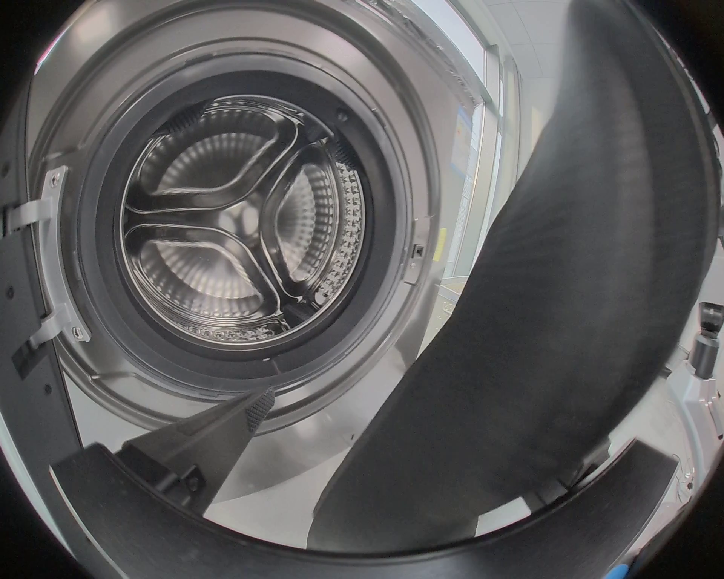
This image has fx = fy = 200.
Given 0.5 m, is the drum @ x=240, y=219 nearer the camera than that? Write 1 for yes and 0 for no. 1
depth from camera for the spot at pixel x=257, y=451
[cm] 20.3 cm
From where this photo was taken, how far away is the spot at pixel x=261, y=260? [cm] 40.9 cm
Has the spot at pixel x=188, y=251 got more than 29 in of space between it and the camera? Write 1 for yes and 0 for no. 0
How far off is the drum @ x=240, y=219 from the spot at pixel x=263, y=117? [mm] 219 mm
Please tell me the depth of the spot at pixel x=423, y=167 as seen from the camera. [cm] 22.4 cm
